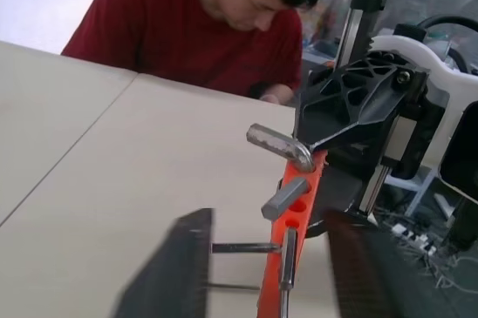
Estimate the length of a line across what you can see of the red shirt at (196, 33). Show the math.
Actual span ≈ 48.9 cm
Endpoints: (89, 9), (300, 57)
Span in pixels = √((300 − 89)² + (57 − 9)²) = 216 px
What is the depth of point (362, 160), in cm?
17.0
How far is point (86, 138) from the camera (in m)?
0.431
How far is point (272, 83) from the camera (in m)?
0.851
